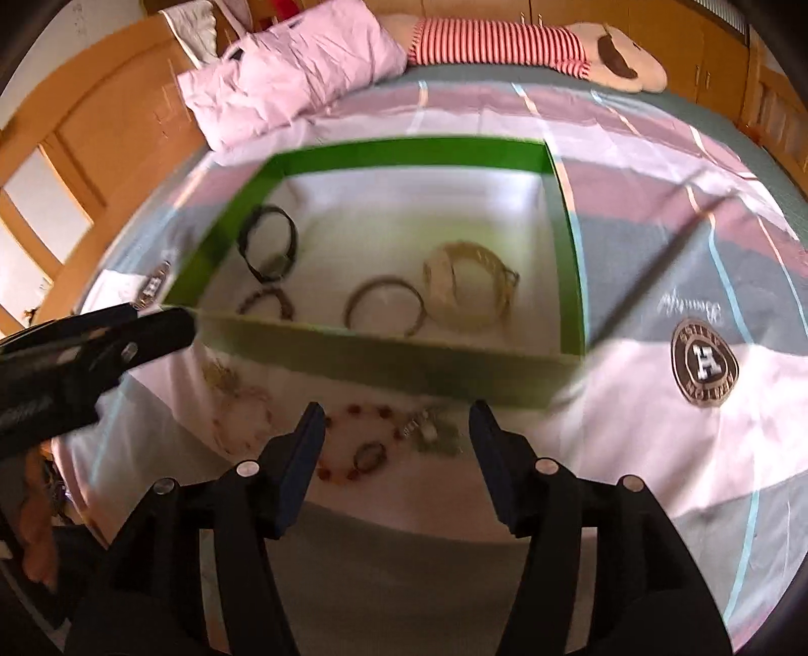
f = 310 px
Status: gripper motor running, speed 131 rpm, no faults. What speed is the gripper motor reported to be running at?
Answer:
131 rpm
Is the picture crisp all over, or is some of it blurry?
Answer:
Some of it is blurry, especially around the middle and the gripper on the left.
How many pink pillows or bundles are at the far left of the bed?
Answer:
Just one
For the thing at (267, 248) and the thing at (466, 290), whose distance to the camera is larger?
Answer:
The thing at (267, 248)
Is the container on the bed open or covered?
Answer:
It is open at the top, with its contents visible.
